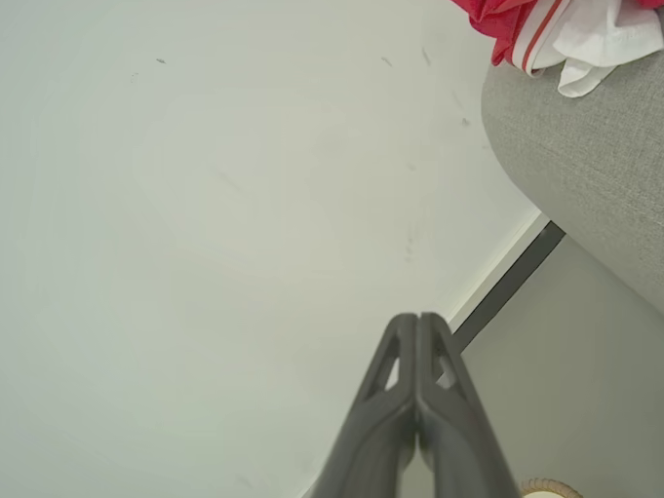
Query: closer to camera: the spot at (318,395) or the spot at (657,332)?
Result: The spot at (657,332)
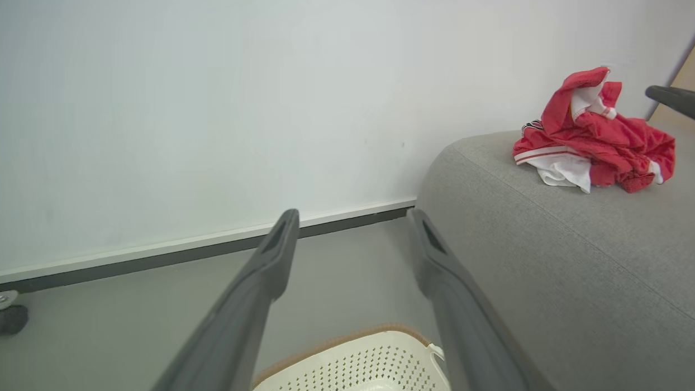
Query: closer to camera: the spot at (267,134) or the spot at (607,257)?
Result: The spot at (607,257)
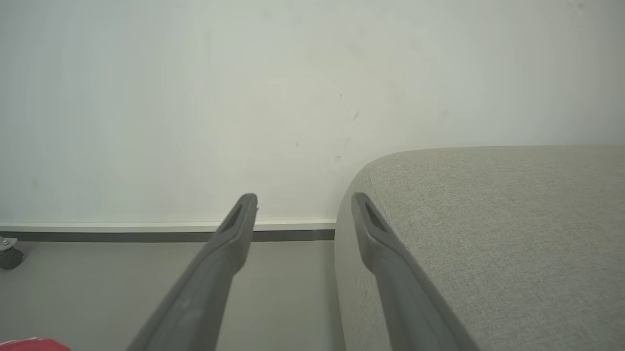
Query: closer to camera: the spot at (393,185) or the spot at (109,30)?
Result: The spot at (393,185)
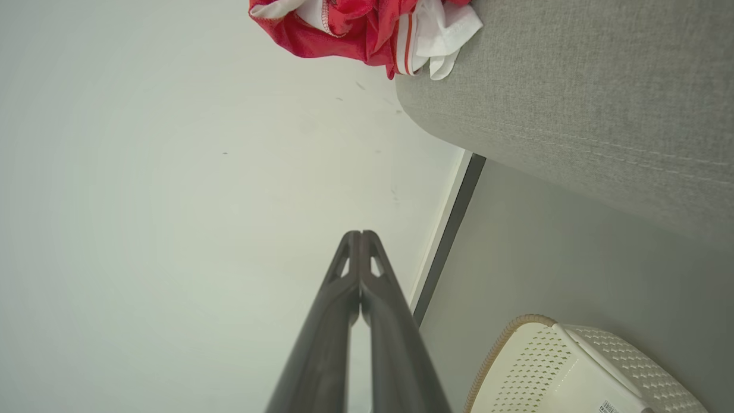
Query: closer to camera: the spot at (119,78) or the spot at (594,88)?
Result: The spot at (594,88)
